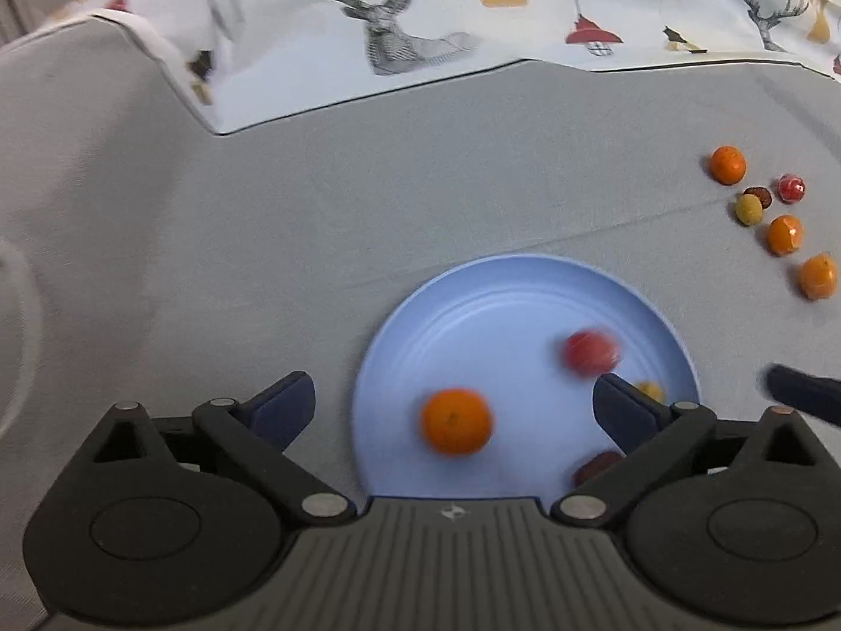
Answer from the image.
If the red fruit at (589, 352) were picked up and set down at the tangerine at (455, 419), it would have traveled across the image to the left.
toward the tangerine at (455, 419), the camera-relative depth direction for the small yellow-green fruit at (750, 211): closer
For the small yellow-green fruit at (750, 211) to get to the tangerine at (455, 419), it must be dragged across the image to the left.
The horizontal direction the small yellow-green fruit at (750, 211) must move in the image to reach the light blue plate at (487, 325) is left.
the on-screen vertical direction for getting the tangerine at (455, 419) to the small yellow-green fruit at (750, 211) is up
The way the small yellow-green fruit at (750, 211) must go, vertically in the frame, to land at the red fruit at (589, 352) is down.
